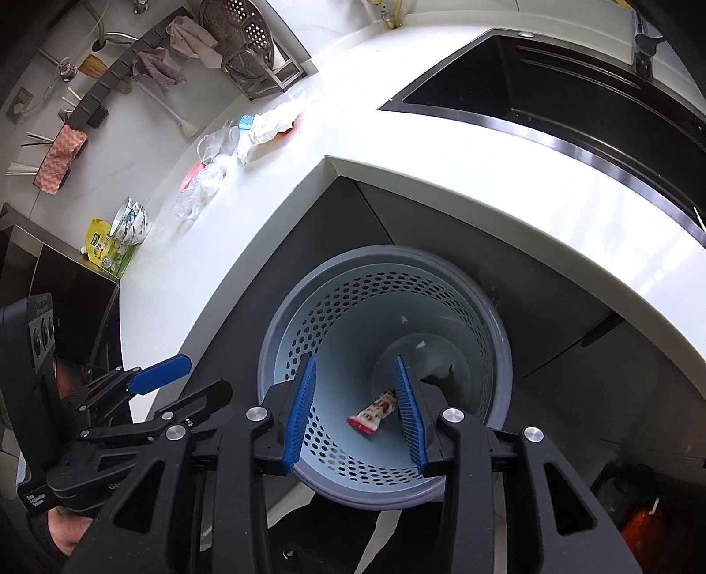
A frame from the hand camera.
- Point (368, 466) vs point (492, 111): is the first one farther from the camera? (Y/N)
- N.
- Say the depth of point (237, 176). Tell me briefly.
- 37.7 cm from the camera.
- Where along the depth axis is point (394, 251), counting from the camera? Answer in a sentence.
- I'd say 26.8 cm.
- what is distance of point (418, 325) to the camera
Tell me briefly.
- Looks like 42.8 cm.
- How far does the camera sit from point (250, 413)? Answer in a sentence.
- The depth is 7.5 cm.
